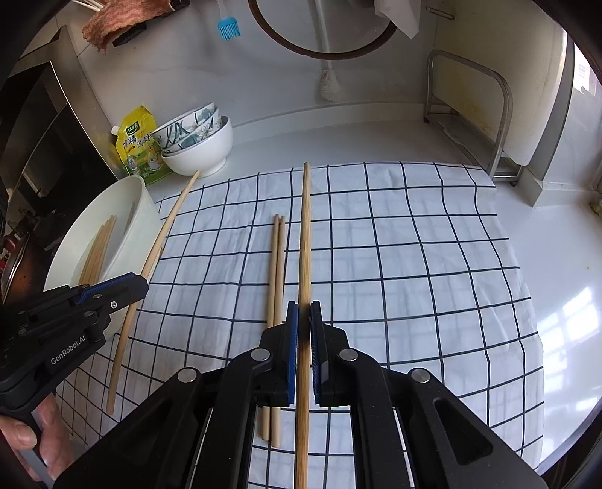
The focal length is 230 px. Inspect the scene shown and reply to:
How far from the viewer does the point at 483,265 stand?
0.618 feet

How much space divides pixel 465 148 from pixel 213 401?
0.422m

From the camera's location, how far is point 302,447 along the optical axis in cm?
8.4

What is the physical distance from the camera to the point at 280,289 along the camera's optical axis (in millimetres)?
219

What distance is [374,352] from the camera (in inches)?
6.83

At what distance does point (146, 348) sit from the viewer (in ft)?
0.679

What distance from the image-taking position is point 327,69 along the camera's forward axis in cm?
30.7

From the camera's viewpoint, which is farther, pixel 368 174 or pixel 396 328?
pixel 368 174

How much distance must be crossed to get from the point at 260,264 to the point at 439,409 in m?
0.214

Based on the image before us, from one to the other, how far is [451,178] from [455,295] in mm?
147

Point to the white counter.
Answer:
(564,263)

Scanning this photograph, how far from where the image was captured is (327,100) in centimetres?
36.5

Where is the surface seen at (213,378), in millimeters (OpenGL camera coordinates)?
(-32, -44, -71)

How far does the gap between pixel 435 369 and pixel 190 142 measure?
0.409 meters

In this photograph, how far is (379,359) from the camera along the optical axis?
16.9 centimetres

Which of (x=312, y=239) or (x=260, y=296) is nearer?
(x=260, y=296)

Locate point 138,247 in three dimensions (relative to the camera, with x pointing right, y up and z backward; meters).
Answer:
(-0.192, 0.011, -0.222)

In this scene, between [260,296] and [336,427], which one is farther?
[260,296]

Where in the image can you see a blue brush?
(228, 28)
